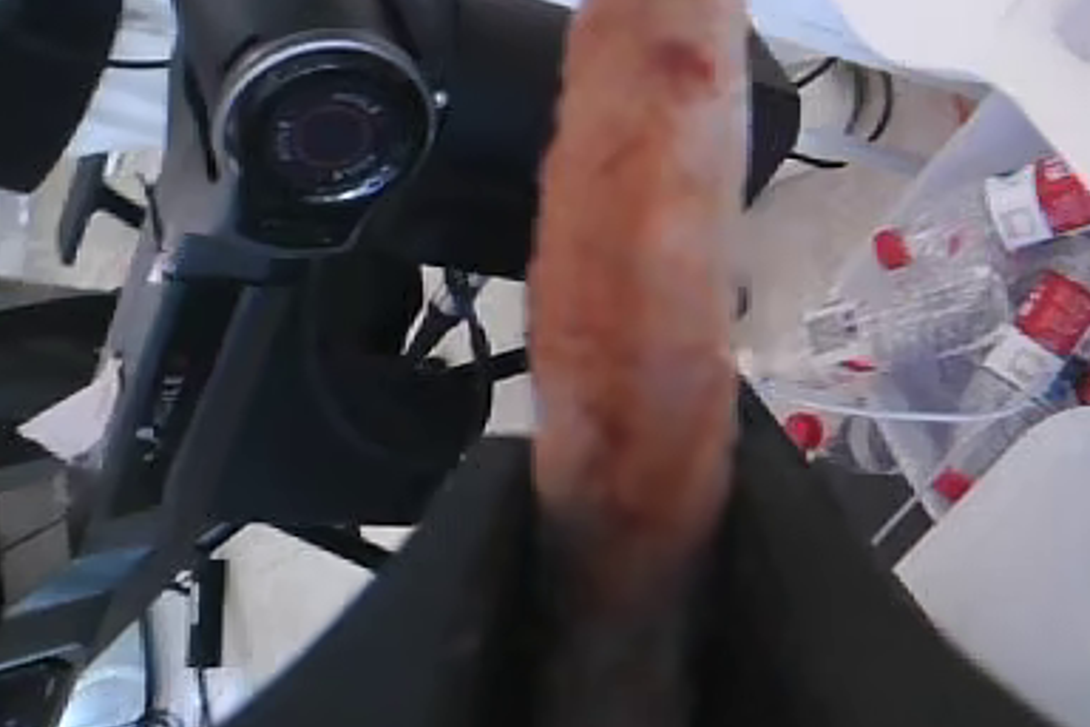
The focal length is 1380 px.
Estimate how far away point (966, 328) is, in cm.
116.2
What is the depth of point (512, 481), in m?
0.107
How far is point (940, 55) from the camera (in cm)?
39.5
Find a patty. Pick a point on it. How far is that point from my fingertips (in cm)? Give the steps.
Where the fingertips would meet: at (619, 527), depth: about 12.2 cm
Patty: at (634, 257), depth: about 10.1 cm
Forward = object depth - fingertip depth = 10.1 - 12.2 = -2.1 cm
Right of the fingertips: about 0.1 cm
Down from the fingertips: about -2.4 cm
Total distance = sqrt(forward^2 + right^2 + down^2) = sqrt((-2.1)^2 + 0.1^2 + (-2.4)^2) = 3.2 cm
